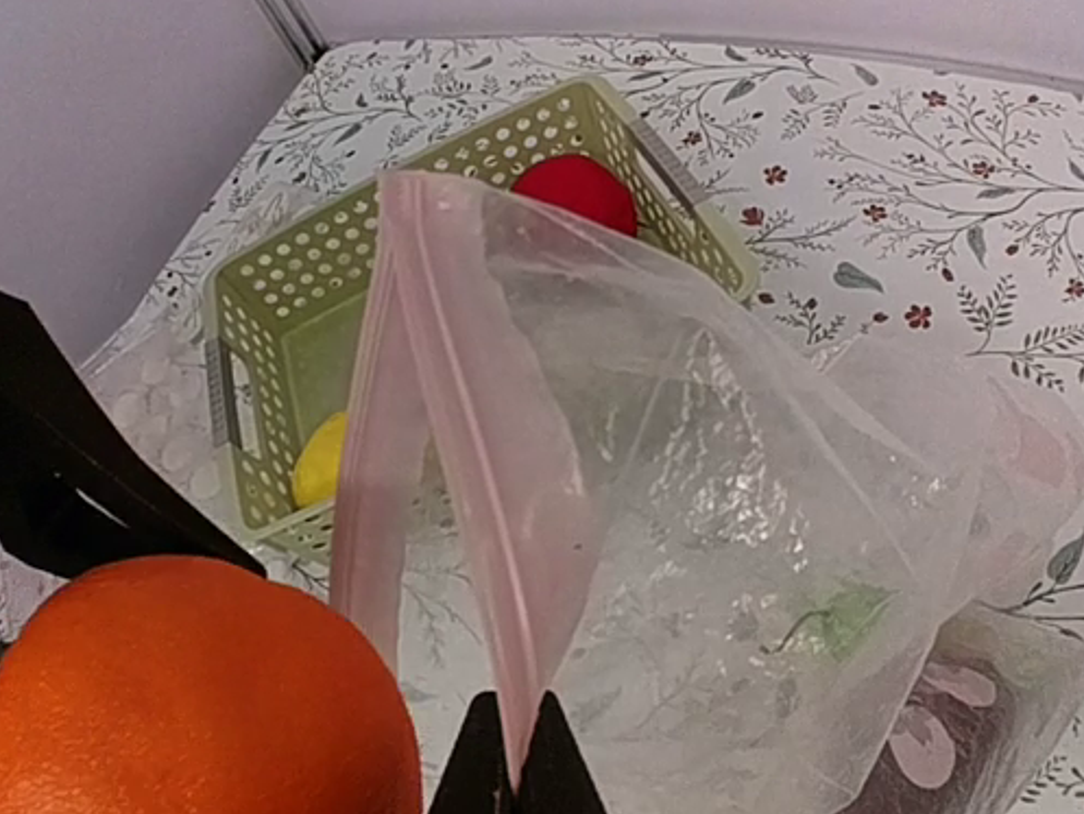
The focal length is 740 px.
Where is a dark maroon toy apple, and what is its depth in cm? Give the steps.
Pixel: (576, 184)
Endpoints: (532, 167), (634, 206)
Apparent size = √((634 − 532)² + (206 − 167)²) = 109 px
Real size ≈ 6.4 cm
Distance = focal length × real size / apparent size = 740 × 6.4 / 109 = 43.4 cm
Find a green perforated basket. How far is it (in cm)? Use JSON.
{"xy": [286, 304], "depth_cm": 51.0}
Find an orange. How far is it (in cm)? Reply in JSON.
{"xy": [184, 712], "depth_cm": 7.4}
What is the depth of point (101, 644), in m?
0.079
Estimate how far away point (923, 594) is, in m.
0.274
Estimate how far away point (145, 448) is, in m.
0.517
